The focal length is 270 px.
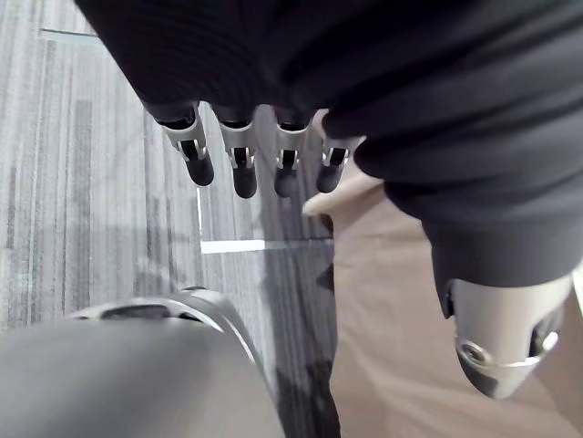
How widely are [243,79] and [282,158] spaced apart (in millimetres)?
97

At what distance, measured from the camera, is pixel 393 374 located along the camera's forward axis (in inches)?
14.72

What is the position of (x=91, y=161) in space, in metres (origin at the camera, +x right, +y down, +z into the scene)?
(-0.382, -0.122, 0.510)

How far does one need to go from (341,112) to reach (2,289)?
616mm

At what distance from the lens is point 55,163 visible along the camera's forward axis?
492 millimetres

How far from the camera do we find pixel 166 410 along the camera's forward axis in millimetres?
119

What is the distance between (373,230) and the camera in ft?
1.343

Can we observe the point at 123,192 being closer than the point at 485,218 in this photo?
No

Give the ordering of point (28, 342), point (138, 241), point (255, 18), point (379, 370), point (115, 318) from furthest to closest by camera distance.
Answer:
point (138, 241) → point (379, 370) → point (115, 318) → point (28, 342) → point (255, 18)

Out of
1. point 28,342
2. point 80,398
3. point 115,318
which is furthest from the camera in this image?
point 115,318

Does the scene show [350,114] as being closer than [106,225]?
Yes

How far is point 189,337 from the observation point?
0.592 ft

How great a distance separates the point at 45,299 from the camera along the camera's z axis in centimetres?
44.4

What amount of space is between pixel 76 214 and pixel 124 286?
0.152m

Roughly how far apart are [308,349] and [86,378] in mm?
467

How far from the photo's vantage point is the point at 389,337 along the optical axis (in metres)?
0.379

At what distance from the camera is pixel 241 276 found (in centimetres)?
53.6

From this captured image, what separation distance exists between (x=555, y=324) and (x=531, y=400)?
0.701 feet

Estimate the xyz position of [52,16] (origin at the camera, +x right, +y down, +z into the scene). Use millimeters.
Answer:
(-503, -431, 550)

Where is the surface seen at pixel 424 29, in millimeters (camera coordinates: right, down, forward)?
(20, -31, 43)

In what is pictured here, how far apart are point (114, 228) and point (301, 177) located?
14.90 inches

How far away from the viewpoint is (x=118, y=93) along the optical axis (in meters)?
0.553

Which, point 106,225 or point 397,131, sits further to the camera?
point 106,225
